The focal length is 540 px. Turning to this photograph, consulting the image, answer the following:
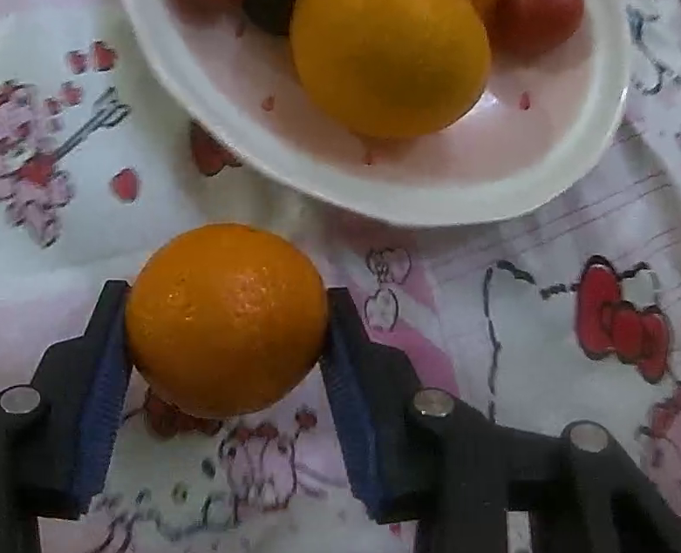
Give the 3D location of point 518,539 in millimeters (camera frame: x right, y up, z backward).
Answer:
(65, -93, -165)

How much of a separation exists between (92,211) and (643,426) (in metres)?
0.212

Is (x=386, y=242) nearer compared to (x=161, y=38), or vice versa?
(x=161, y=38)

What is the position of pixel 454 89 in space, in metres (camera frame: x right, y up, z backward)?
(0.034, 0.051, -0.143)

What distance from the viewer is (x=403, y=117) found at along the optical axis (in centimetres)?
14.6

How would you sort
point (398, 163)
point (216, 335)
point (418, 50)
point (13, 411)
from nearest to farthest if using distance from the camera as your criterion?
point (13, 411) < point (216, 335) < point (418, 50) < point (398, 163)

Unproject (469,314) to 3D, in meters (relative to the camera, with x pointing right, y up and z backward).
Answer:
(0.043, -0.014, -0.177)

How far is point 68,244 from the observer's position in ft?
0.462

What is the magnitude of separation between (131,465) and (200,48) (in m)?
0.130

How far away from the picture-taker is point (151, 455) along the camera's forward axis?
0.480 feet

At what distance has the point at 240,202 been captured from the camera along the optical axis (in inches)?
6.31

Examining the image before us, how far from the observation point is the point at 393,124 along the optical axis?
0.487 feet

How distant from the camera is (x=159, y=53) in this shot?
0.137m

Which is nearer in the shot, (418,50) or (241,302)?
(241,302)

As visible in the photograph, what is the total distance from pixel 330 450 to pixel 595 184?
0.134m

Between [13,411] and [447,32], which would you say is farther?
[447,32]

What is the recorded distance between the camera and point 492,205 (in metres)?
0.155

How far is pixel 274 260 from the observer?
0.106 meters

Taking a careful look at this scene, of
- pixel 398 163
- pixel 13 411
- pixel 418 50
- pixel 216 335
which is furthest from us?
pixel 398 163

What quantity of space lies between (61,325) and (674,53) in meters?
0.269

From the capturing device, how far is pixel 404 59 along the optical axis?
132 millimetres

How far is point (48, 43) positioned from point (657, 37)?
252mm
